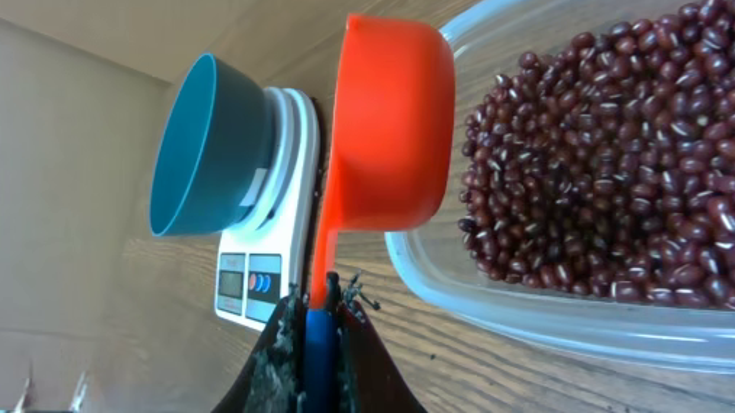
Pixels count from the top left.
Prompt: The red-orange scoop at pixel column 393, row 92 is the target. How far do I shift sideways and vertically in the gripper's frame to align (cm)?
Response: It's 1.4 centimetres right and 3.7 centimetres up in the gripper's frame.

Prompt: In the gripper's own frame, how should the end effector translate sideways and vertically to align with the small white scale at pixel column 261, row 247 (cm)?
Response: It's 6.4 centimetres left and 17.3 centimetres down.

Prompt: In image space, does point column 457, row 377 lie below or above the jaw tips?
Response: Point column 457, row 377 appears below the jaw tips in the 2D image.

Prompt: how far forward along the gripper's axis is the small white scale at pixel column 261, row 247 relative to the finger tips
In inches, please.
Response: About 10.3 inches along the axis.

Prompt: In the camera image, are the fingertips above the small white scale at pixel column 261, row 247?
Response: No.

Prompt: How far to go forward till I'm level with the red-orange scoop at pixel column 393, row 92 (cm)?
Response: The red-orange scoop at pixel column 393, row 92 is 3.5 centimetres ahead.

